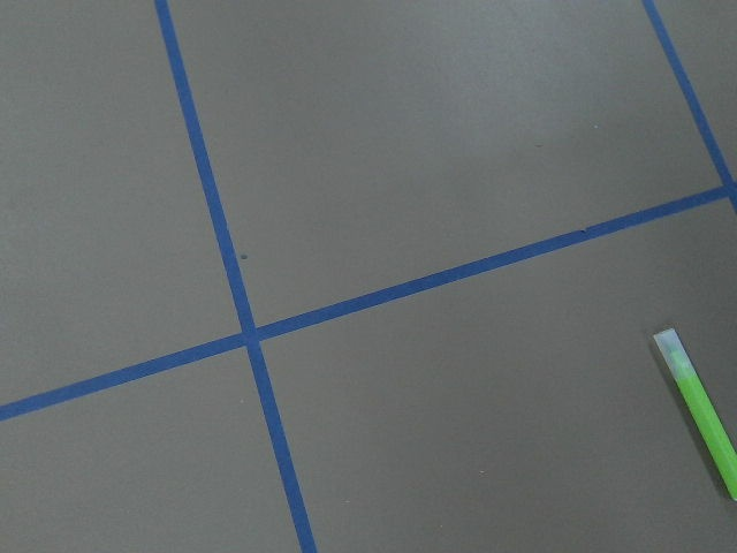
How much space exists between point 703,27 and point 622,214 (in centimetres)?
19.7

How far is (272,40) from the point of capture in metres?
0.438

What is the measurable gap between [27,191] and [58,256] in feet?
0.187

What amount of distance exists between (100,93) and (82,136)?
38 mm

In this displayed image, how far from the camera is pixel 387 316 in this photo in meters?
0.403

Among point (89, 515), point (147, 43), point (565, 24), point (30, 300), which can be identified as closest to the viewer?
point (89, 515)

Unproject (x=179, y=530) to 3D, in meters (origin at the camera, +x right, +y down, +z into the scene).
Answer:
(-0.130, 0.173, 0.366)

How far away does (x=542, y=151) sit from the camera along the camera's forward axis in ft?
1.429

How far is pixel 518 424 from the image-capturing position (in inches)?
15.52

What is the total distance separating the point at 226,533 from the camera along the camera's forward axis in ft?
1.208

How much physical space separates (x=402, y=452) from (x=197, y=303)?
185 millimetres

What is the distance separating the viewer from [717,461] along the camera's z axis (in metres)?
0.389

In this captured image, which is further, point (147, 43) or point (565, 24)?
point (565, 24)

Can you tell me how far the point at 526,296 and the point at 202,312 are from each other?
24.6cm

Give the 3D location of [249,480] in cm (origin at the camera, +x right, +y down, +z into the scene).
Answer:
(-8.4, 14.2, 37.5)

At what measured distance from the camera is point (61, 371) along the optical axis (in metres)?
0.380

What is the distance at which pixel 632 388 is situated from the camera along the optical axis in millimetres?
404

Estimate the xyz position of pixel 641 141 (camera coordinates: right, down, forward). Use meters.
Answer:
(0.227, -0.114, 0.443)

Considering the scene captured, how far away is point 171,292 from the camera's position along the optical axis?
0.396 m

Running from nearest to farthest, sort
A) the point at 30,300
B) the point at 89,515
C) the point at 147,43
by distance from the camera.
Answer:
the point at 89,515 < the point at 30,300 < the point at 147,43

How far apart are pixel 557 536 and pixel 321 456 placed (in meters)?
0.178

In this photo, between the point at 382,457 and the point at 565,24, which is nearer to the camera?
the point at 382,457
